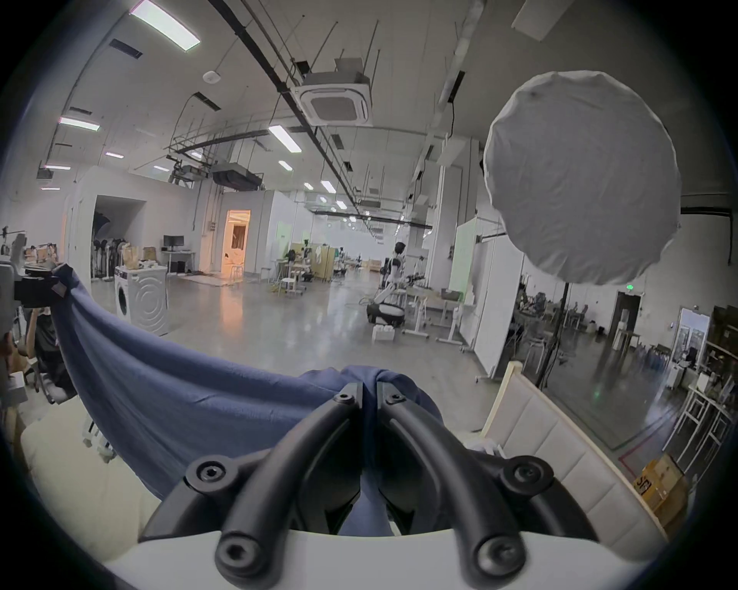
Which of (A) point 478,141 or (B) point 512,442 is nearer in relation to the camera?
(B) point 512,442

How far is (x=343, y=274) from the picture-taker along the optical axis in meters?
6.728

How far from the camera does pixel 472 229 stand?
3358mm

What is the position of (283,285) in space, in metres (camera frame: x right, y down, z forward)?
(-2.439, -0.300, 5.903)

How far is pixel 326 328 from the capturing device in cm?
355.7

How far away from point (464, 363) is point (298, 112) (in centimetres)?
483.4

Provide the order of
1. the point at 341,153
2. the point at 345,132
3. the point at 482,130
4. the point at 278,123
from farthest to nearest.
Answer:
1. the point at 341,153
2. the point at 345,132
3. the point at 482,130
4. the point at 278,123

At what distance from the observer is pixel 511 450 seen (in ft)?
1.933

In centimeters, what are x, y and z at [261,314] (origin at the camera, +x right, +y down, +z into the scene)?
(-197.0, 34.2, 371.3)

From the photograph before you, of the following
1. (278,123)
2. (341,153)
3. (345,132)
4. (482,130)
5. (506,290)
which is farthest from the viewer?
(341,153)

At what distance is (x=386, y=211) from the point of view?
22.403ft

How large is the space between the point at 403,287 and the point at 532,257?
10.954 feet

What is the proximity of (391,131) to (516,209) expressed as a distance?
5.741m

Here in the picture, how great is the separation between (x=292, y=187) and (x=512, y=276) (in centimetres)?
714.2

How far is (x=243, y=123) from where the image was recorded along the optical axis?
3293mm

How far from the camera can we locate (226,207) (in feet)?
19.672

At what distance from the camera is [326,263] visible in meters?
6.682

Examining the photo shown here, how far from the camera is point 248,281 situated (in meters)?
6.004

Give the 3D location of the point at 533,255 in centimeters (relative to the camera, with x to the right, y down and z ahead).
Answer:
(68.0, -16.8, 73.3)

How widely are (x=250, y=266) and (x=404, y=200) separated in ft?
18.015

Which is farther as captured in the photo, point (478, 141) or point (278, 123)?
point (478, 141)

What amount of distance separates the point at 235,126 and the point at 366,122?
332.6 cm

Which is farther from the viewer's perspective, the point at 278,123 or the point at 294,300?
the point at 294,300
